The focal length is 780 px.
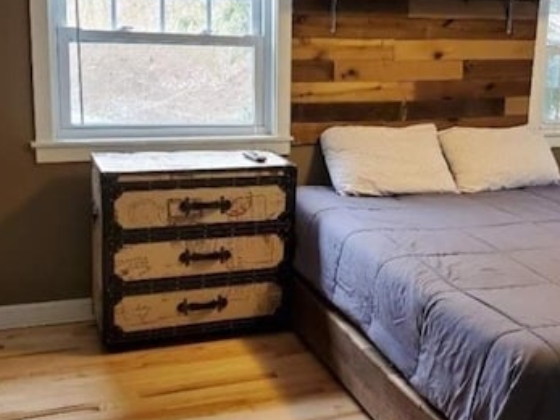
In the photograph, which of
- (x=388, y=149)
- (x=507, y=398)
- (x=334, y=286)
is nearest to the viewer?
(x=507, y=398)

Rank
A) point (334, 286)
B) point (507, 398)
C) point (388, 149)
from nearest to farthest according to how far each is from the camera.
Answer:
point (507, 398) → point (334, 286) → point (388, 149)

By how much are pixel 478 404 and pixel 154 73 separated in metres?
2.30

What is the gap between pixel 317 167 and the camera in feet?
12.9

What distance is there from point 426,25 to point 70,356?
91.8 inches

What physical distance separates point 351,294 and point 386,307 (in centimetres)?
31

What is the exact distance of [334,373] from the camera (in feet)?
10.2

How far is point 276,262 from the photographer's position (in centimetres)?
347

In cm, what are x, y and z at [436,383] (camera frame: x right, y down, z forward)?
(46, 51, 225)

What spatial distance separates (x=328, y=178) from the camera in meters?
3.94

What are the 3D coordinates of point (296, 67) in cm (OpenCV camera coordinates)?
(8, -69, 377)

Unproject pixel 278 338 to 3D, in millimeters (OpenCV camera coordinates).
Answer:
(-5, 575, 3491)

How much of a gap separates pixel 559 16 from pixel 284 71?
63.8 inches

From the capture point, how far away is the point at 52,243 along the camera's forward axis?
3.62m

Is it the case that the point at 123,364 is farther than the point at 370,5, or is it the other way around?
the point at 370,5

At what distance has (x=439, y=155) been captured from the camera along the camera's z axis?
3.84 meters

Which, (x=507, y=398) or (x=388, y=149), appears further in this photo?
(x=388, y=149)

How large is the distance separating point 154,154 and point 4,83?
692 millimetres

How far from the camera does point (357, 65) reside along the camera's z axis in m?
3.87

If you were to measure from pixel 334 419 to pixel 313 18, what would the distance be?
1.93 metres

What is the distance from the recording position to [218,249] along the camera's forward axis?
133 inches

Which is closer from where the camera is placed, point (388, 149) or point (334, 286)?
point (334, 286)

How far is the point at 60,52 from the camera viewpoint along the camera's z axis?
3.48 meters
